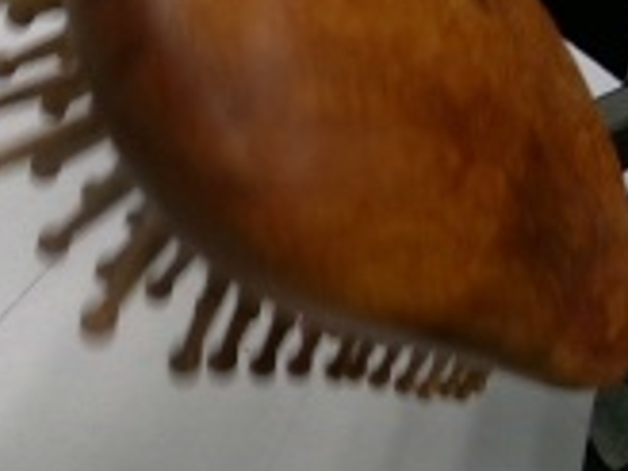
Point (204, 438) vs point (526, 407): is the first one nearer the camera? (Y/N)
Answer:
Y
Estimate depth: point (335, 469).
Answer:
276 mm
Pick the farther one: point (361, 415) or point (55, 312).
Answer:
Point (361, 415)
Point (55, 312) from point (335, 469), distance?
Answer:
102 mm
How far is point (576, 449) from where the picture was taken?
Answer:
342 mm
